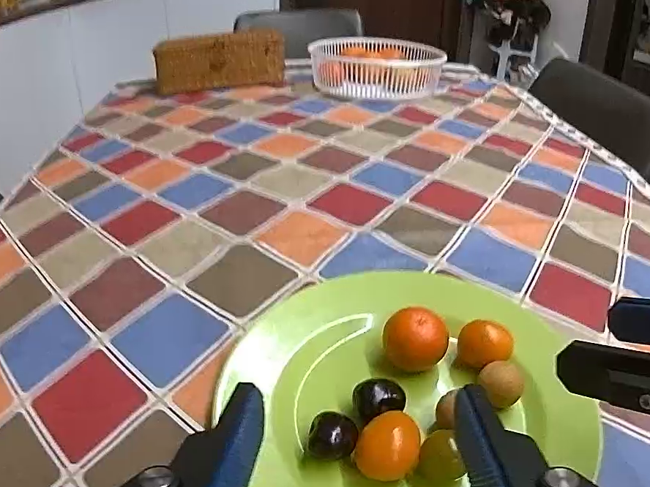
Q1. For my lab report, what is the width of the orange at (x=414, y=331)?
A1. Approx. 4 centimeters.

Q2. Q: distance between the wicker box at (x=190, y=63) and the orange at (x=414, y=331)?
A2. Approx. 74 centimeters.

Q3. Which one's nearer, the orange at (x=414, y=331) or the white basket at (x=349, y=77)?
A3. The orange.

